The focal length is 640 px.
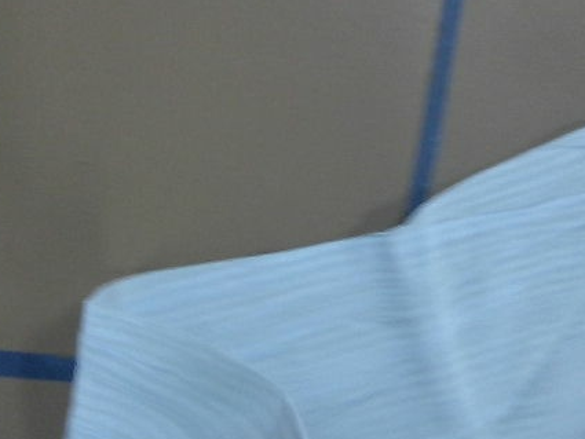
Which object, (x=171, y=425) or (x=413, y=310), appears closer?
(x=171, y=425)

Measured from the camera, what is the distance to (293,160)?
278 millimetres

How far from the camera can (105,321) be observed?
0.235 m

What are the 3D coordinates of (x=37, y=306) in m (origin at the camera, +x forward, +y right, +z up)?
(0.245, -0.098, -0.033)

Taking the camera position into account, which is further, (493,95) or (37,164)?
(493,95)

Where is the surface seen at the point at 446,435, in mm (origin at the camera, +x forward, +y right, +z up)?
(272, 65, -91)

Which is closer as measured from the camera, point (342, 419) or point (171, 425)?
point (171, 425)

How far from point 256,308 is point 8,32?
14.3 centimetres

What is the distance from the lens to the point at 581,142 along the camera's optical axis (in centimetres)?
32.0

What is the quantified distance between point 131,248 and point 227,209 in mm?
42

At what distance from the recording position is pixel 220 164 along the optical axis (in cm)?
26.8

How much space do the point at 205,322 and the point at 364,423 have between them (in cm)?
7.7

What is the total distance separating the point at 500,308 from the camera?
0.947 ft

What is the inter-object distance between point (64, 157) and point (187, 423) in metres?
0.112

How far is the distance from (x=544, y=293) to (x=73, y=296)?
207 mm

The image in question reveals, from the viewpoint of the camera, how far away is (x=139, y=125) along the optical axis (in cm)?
25.7

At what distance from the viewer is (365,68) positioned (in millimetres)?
288

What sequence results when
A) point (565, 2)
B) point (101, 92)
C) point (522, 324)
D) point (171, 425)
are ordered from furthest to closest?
point (565, 2) > point (522, 324) > point (101, 92) > point (171, 425)

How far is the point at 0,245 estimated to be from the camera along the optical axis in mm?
242

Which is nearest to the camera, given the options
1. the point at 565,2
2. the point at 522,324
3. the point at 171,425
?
the point at 171,425

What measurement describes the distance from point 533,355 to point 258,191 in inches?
5.69

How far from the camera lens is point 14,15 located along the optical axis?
0.243 metres

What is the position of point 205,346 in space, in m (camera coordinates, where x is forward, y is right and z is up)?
(0.245, -0.033, -0.048)
